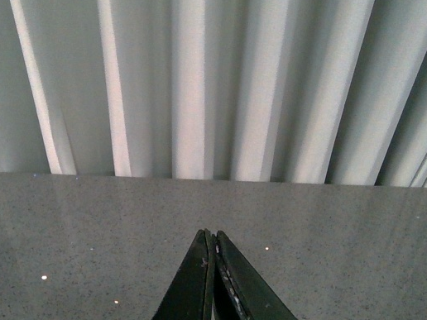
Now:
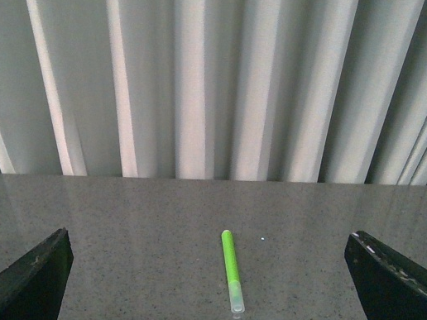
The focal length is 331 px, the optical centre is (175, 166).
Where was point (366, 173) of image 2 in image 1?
[376, 175]
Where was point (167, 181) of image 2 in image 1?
[163, 181]
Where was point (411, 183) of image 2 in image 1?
[425, 186]
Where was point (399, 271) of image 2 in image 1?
on the gripper
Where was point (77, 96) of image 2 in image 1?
[64, 88]
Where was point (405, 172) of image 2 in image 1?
[418, 174]
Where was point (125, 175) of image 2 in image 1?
[117, 174]
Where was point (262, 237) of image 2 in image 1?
[266, 247]
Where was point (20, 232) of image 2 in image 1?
[0, 239]
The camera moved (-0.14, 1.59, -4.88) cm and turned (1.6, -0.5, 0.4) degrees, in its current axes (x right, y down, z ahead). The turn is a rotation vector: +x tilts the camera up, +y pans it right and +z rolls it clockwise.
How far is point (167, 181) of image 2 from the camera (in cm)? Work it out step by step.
Match in image 1: (163, 181)
Lens distortion: small
Corrected for the turn = (163, 181) rotated by (-1.6, 0.5, -0.4) degrees = (166, 190)
Parallax in y = 190 − 181 = 9 px, too small to triangulate
Depth by eye ≈ 65.6 cm
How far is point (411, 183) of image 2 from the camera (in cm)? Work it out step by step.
Match in image 1: (425, 186)
Lens distortion: small
Corrected for the turn = (425, 186) rotated by (-1.6, 0.5, -0.4) degrees = (430, 194)
Parallax in x = 430 − 411 = 19 px
Pixels from centre = 430 − 175 = 255 px
Depth = (focal length × move right − pixels from centre × move ahead) / parallax = (331 × (-0.14) − 255 × (-4.88)) / 19 = (-46.34 − (-1244.4)) / 19 = 1198.06 / 19 = 63.1 cm
